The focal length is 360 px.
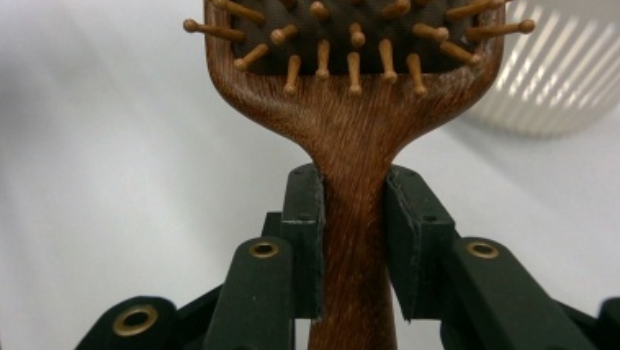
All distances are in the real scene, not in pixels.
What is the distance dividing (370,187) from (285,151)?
0.482 ft

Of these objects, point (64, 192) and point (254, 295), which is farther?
point (64, 192)

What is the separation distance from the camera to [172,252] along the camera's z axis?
186 mm

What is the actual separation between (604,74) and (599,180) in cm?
6.6

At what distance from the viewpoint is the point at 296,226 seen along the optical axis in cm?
7.0

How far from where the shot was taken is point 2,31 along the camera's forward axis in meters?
0.30

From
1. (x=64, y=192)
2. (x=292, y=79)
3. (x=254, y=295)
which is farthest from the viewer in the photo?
(x=64, y=192)

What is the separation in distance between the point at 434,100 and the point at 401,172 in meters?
0.02

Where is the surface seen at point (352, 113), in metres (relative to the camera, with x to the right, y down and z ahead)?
(0.010, -0.014, 0.082)

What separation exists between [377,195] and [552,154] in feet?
0.65

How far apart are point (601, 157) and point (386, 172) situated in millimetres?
217

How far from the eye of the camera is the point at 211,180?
0.21 metres

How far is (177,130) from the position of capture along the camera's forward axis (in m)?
0.24

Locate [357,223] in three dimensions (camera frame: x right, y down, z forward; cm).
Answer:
(1.1, 1.1, 8.3)

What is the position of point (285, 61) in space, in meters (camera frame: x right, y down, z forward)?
(-0.006, -0.026, 0.082)

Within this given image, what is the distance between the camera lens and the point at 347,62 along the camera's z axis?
8.0 centimetres

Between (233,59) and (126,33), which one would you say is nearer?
(233,59)

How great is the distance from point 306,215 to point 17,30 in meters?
0.36

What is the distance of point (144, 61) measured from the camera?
0.28m

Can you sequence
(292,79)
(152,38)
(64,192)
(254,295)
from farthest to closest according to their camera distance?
(152,38), (64,192), (292,79), (254,295)

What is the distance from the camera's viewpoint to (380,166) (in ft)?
0.27

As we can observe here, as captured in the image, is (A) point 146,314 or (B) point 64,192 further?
(B) point 64,192

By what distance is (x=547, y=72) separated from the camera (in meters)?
0.19
